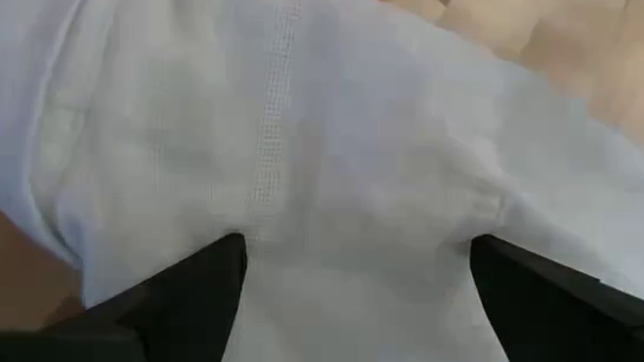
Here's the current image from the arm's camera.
[request] For this image, determine the depth of the spot at (133, 140).
A. 0.063 m B. 0.112 m C. 0.201 m
[reply] B
[request] When you look at this picture and think about how far things are from the camera, which would you say is nearer, the spot at (497, 34) or the spot at (180, 209)?
A. the spot at (497, 34) B. the spot at (180, 209)
[reply] B
[request] What is the distance between the camera and the spot at (121, 295)?
A. 0.043 m B. 0.069 m
[reply] B
[request] Tell me how far into the scene the spot at (94, 82) sits, measured from the camera.
A. 0.209 m B. 0.032 m C. 0.112 m D. 0.060 m
[reply] C
[request] What distance separates the spot at (374, 302) from the camera?
A. 0.119 m B. 0.245 m
[reply] A
[request] What is the true 3D distance from the spot at (121, 295) to the spot at (94, 82)?
A. 0.073 m B. 0.039 m
[reply] A
[request] Distance of the spot at (46, 155) from the lens?
A. 0.785 m B. 0.403 m C. 0.207 m D. 0.106 m
[reply] D
